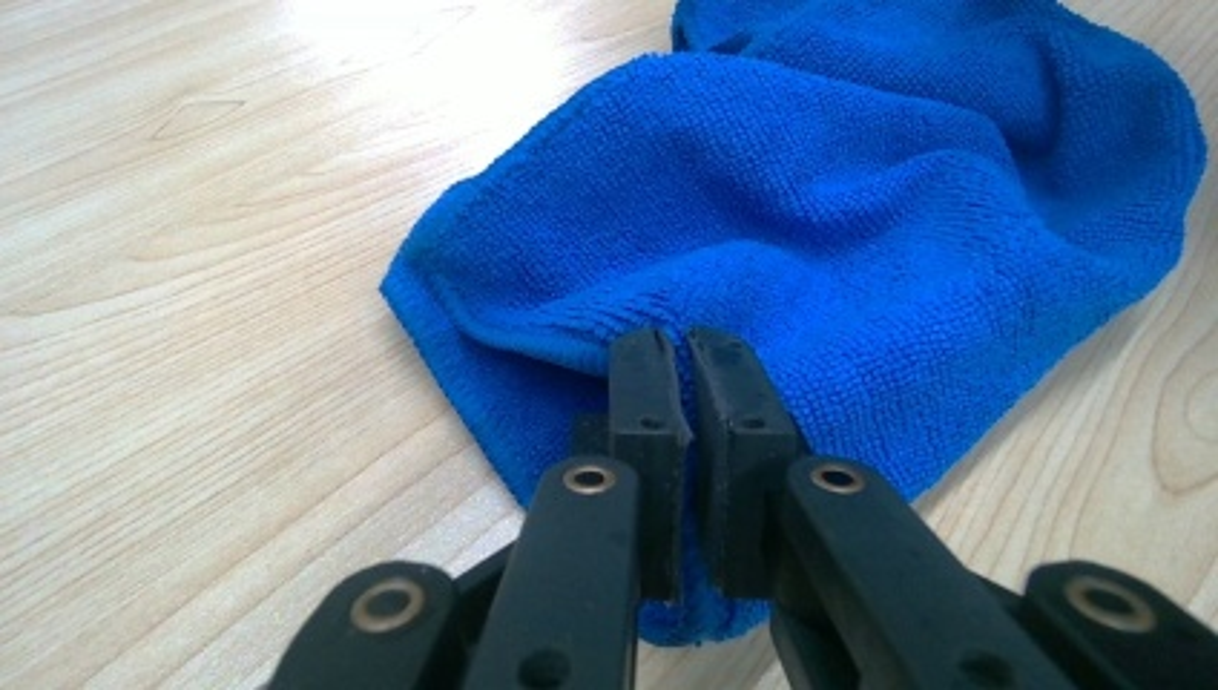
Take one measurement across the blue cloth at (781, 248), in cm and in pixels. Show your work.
True size: about 19.4 cm
Opposite edges: (400, 254), (1178, 243)
Apparent size = sqrt((1178 - 400)^2 + (254 - 243)^2) = 778 px
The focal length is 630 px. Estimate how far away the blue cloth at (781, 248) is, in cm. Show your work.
Distance = focal length * true size / apparent size = 630 * 19.4 / 778 = 15.7 cm
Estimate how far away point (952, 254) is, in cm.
12.8
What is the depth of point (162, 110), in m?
0.216
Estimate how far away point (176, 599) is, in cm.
12.6
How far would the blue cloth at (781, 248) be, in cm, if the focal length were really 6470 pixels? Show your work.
Distance = focal length * true size / apparent size = 6470 * 19.4 / 778 = 161.3 cm
